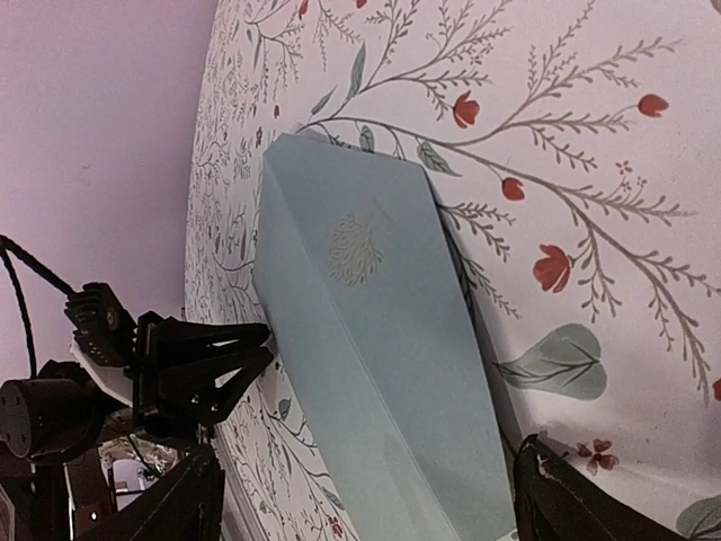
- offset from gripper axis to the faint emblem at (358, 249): left: 0.2 centimetres / up: 3.3 centimetres
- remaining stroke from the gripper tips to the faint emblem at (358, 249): 6.9 centimetres
